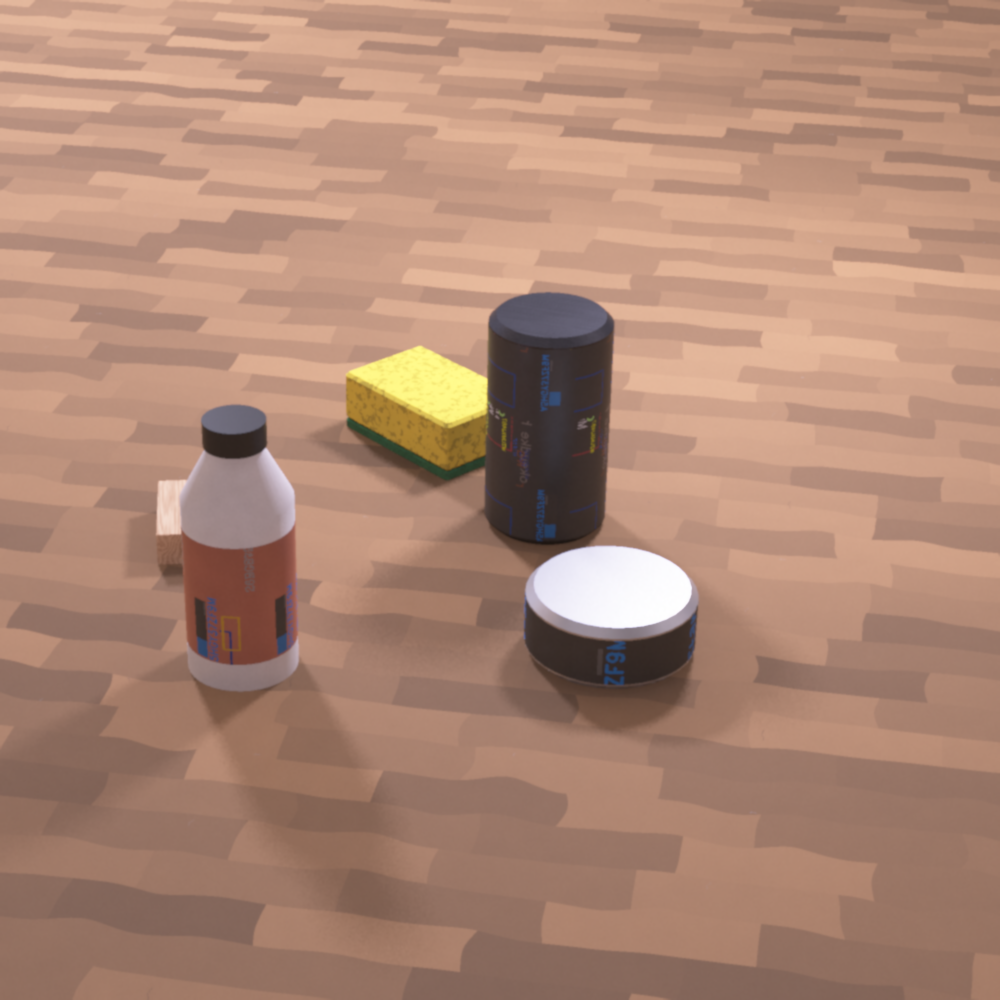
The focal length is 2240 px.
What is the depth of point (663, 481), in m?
1.27
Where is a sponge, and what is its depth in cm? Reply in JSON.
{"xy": [421, 410], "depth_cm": 126.0}
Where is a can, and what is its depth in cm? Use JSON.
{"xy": [548, 417], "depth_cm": 116.1}
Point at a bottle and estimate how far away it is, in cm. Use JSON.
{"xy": [239, 557], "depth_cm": 103.8}
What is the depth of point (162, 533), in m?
1.17
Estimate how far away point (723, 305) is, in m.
1.49
